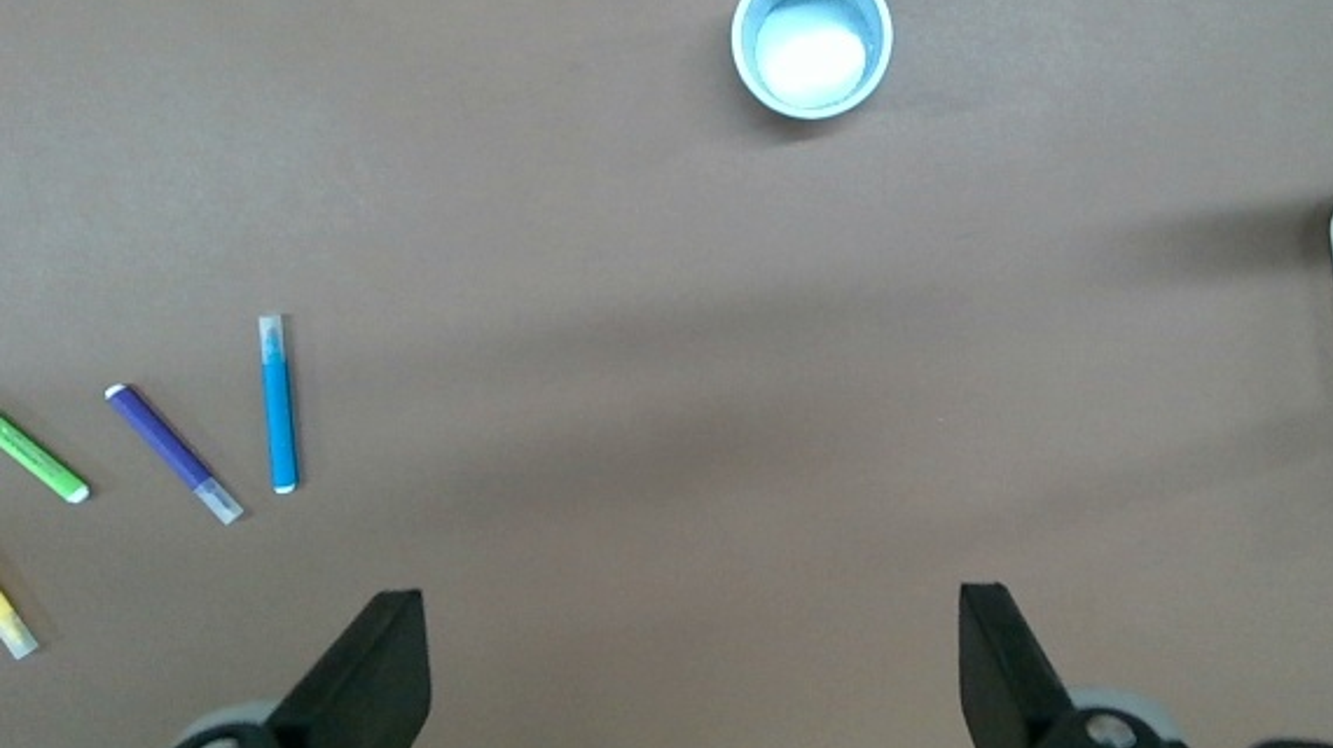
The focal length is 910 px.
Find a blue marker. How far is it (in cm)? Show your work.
Position in the image: (272, 337)
Edge pixels: (270, 317), (286, 491)
Size in the image = sqrt((286 - 270)^2 + (491 - 317)^2) = 175 px
Real size: about 12.9 cm
Distance = focal length * real size / size in the image = 910 * 12.9 / 175 = 67.1 cm
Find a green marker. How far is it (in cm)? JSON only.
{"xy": [33, 456], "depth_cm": 67.0}
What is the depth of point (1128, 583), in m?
0.630
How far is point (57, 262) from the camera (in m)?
0.662
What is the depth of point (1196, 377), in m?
0.608
